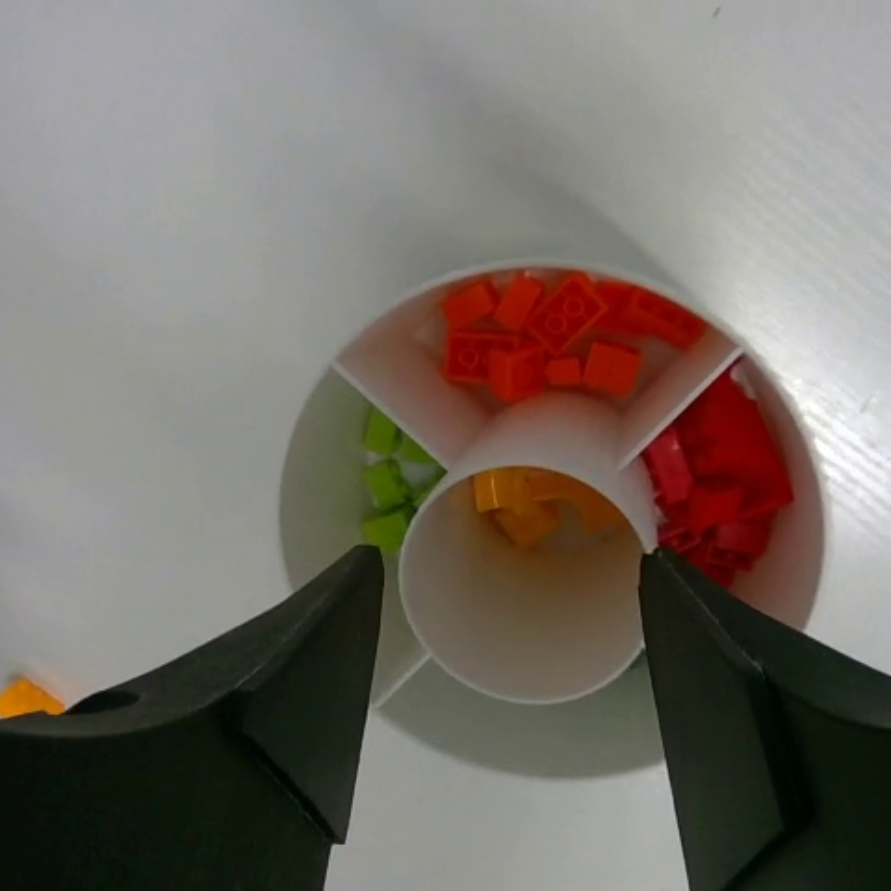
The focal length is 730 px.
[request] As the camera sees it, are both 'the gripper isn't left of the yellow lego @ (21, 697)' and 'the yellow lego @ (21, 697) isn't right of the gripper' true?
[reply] Yes.
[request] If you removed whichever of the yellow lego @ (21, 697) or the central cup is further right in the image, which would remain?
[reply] The yellow lego.
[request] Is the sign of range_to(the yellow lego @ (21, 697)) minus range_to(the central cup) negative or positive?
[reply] Positive.
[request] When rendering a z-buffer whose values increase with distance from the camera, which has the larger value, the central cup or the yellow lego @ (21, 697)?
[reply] The yellow lego.
